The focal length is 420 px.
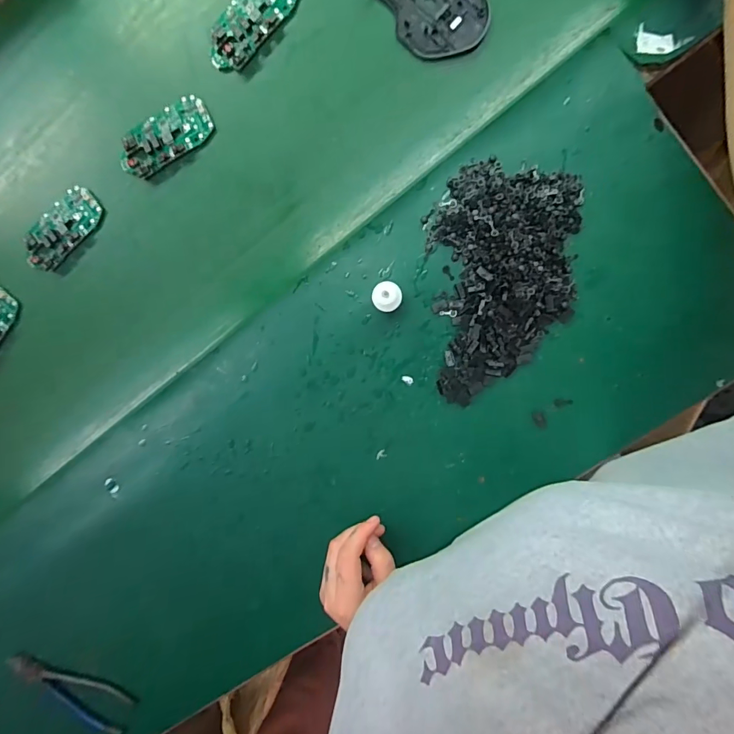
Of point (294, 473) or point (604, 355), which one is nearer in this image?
point (604, 355)

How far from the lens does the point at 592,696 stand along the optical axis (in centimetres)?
17.6

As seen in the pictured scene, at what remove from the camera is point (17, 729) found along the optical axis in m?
0.504

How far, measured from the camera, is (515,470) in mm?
396

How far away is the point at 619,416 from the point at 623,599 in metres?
0.209

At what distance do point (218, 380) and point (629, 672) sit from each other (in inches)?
14.20

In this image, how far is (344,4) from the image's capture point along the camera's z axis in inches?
14.41

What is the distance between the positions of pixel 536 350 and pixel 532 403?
0.048 m

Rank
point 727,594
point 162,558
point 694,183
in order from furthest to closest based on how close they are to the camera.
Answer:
point 162,558 > point 694,183 > point 727,594

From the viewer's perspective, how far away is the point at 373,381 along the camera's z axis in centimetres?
39.9

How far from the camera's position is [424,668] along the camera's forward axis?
23.2 cm

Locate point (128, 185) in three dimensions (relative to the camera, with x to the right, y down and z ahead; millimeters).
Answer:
(-237, -180, 404)

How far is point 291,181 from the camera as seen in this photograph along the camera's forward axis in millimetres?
398

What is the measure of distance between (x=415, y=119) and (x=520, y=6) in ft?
0.387

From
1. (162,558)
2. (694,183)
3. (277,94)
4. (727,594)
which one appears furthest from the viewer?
(162,558)

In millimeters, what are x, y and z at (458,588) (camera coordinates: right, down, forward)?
(58, 141, 274)

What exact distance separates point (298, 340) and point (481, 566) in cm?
24.2

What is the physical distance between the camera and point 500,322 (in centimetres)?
36.6

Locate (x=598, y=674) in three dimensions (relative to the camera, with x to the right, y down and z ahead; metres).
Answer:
(0.096, 0.128, 0.182)

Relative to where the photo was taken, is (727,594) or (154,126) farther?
(154,126)

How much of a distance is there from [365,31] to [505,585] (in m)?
0.450

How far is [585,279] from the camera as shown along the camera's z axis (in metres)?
0.369

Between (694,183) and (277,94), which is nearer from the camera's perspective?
(694,183)
